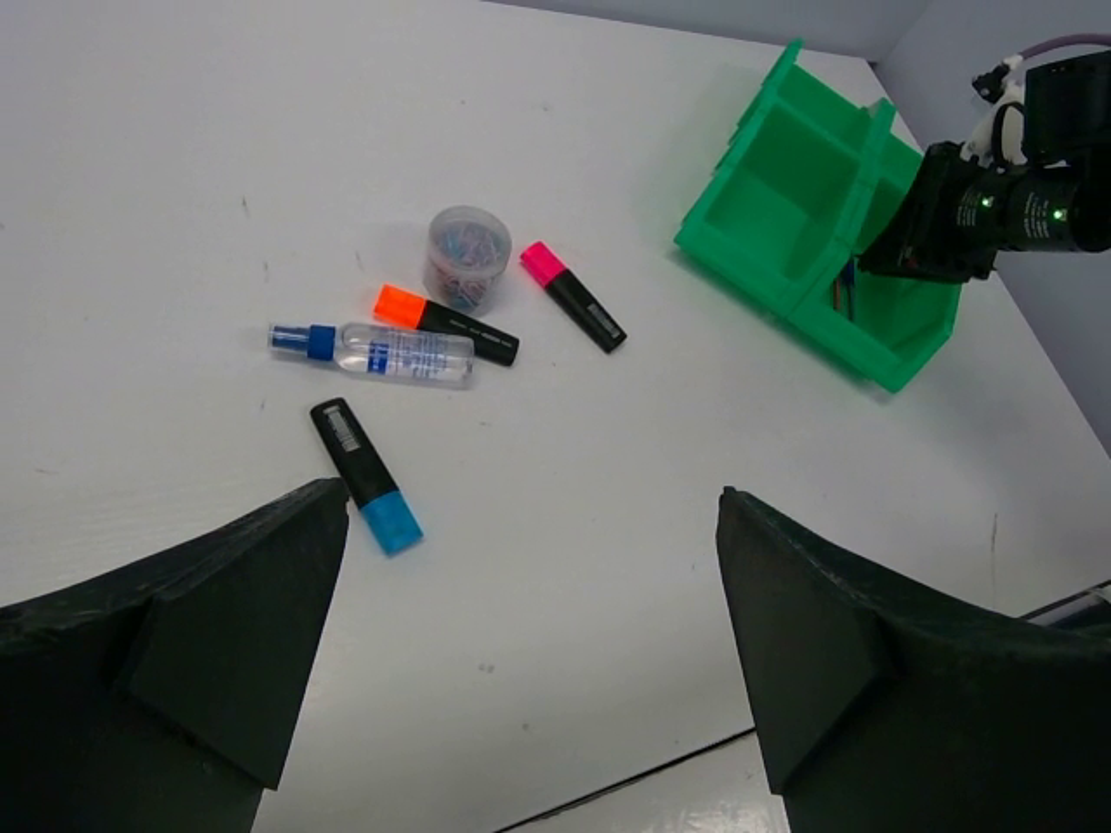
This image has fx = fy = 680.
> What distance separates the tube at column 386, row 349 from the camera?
44.2 centimetres or so.
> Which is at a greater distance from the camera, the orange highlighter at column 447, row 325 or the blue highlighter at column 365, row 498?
That would be the orange highlighter.
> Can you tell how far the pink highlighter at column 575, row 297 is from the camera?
Around 52.8 centimetres.
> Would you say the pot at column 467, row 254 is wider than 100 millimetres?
No.
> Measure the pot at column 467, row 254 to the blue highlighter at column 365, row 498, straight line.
Estimated: 17.9 centimetres.
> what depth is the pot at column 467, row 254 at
It's roughly 46.4 centimetres from the lens.
